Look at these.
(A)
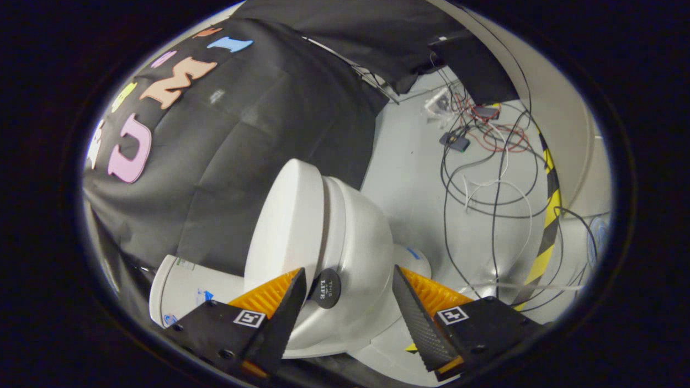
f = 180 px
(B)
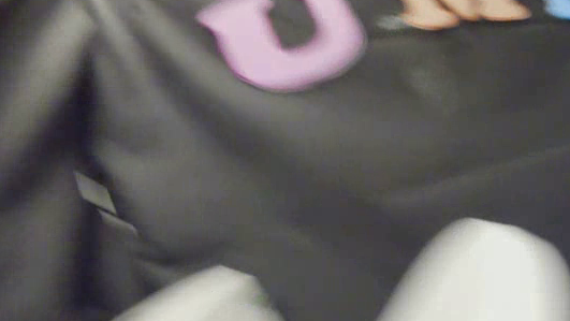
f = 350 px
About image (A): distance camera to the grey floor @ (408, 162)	27.1 in
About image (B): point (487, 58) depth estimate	26.1 in
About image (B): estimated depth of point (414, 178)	26.2 in
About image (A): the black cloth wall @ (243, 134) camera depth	22.8 in
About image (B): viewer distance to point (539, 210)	24.5 in
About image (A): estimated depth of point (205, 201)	21.0 in
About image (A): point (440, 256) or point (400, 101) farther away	Point (400, 101)
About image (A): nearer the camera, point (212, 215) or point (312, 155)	Point (212, 215)
